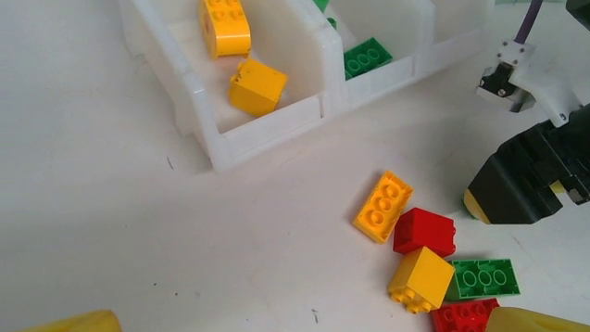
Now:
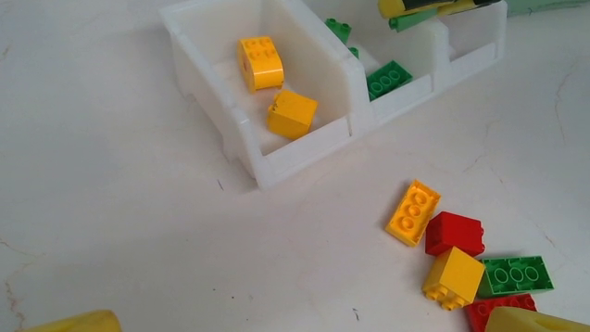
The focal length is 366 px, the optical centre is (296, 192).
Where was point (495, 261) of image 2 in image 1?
[464, 262]
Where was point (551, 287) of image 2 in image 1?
[518, 292]
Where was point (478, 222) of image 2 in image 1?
[450, 220]
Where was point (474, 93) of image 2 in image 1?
[454, 81]
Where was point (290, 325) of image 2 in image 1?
[240, 327]
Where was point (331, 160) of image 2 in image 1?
[298, 143]
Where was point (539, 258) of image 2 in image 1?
[508, 261]
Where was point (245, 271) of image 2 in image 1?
[193, 264]
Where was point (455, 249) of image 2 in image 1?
[425, 248]
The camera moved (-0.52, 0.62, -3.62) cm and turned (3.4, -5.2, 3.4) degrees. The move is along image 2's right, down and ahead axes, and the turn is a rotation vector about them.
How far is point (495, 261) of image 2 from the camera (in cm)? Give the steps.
Match in image 1: (464, 262)
Lens distortion: small
Without the rotation = (464, 262) rotated by (-3.4, 5.2, -3.4) degrees = (513, 277)
Parallax in x = 513 − 495 = 18 px
Pixels from centre = 513 − 296 = 217 px
Depth = (focal length × move right − pixels from centre × move ahead) ÷ parallax = (366 × (-0.52) − 217 × (-3.62)) ÷ 18 = (-190.32 − (-785.54)) ÷ 18 = 595.22 ÷ 18 = 33.1 cm
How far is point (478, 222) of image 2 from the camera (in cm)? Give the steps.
Match in image 1: (450, 220)
Lens distortion: small
Without the rotation = (450, 220) rotated by (-3.4, 5.2, -3.4) degrees = (494, 233)
Parallax in x = 494 − 478 = 16 px
Pixels from centre = 494 − 296 = 198 px
Depth = (focal length × move right − pixels from centre × move ahead) ÷ parallax = (366 × (-0.52) − 198 × (-3.62)) ÷ 16 = (-190.32 − (-716.76)) ÷ 16 = 526.44 ÷ 16 = 32.9 cm
